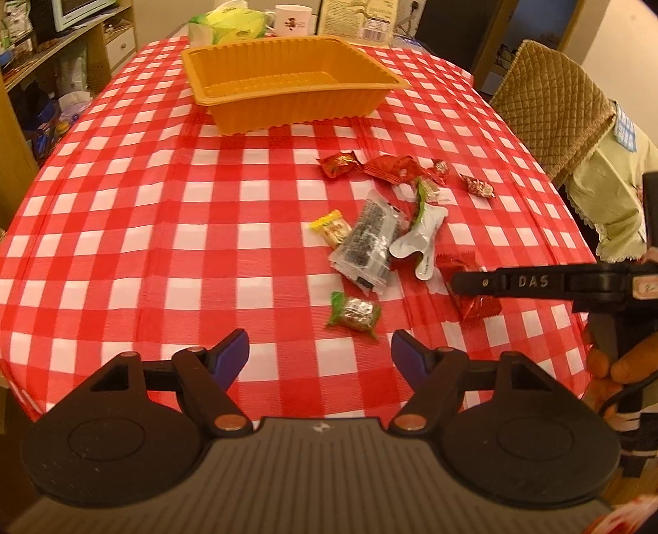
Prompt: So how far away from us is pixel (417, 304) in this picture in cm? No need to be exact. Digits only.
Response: 24

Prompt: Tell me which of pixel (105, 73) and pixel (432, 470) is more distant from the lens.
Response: pixel (105, 73)

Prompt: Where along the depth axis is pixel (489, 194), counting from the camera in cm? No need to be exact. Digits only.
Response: 33

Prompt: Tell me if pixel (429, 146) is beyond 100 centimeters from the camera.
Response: No

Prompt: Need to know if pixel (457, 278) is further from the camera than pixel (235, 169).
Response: No

